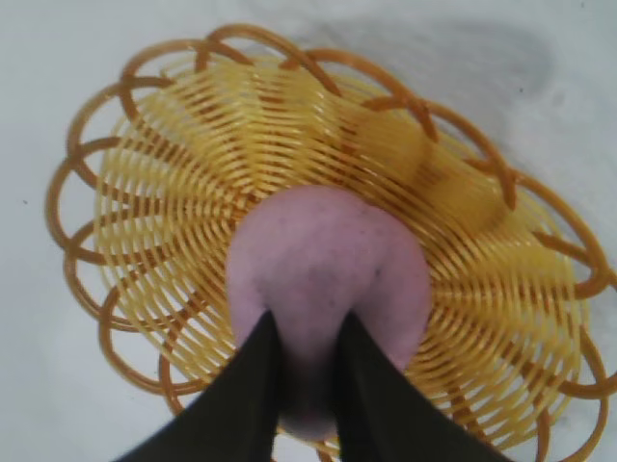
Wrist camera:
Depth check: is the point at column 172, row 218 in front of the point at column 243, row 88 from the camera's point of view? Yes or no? no
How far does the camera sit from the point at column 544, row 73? From the lens, the point at column 544, row 73 is about 15.3 centimetres away.
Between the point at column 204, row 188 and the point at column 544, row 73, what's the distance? Straight-line distance, the point at column 204, row 188 to the point at column 544, row 73: 11.4 centimetres.
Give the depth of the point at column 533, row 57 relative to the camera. The z-distance from the camera to the point at column 533, row 57 is 15.2 centimetres.
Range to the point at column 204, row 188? From the viewpoint of this photo, the point at column 204, row 188 is 16.9 centimetres away.
